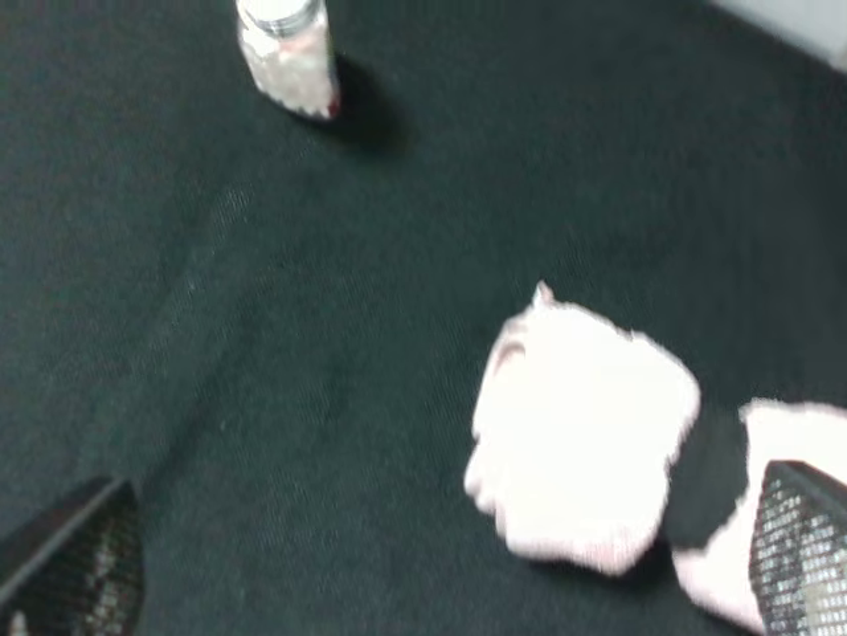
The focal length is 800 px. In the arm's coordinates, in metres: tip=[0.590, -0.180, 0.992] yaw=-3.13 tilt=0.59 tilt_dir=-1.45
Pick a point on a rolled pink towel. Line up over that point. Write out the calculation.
Rolled pink towel: at (581, 439)
Spot straight below the gripper: (452, 491)
Error right in the picture ≈ 0.048 m
Error up in the picture ≈ 0.020 m
Picture right, in the arm's axes = (cos(yaw), sin(yaw)) = (cos(-3.13), sin(-3.13)) = (-1.000, -0.012)
Picture up, in the arm's axes = (-sin(yaw), cos(yaw)) = (0.012, -1.000)
Move = error right × picture right + error up × picture up = 0.048 × (-1.000, -0.012) + 0.020 × (0.012, -1.000) = (-0.048, -0.021) m
Goal = tip + move = (0.590, -0.180) + (-0.048, -0.021) = (0.542, -0.201) m
Distance to move = √((-0.048)² + (-0.021)²) = 0.052 m
Lined up before the move (within 0.02 m)? 0.052 ≥ 0.02, so no
